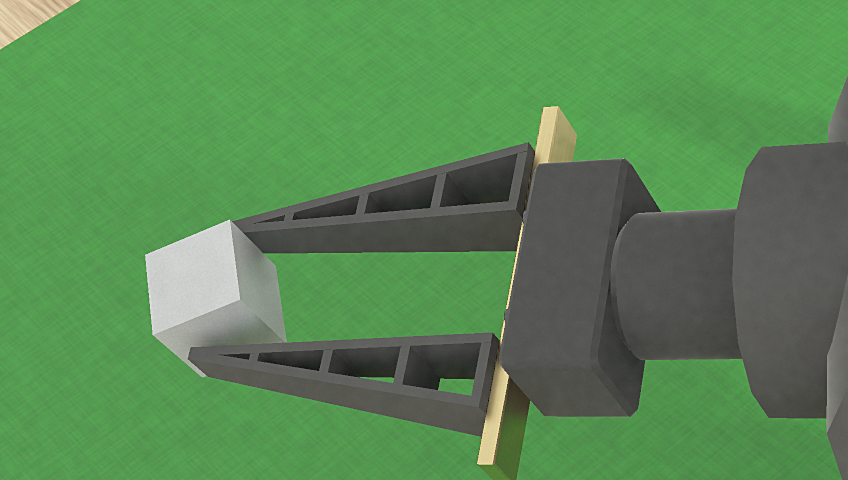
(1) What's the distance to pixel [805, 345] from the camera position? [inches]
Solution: 20.5 inches
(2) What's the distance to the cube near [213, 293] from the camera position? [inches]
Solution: 24.7 inches
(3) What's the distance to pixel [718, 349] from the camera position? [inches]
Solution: 21.9 inches
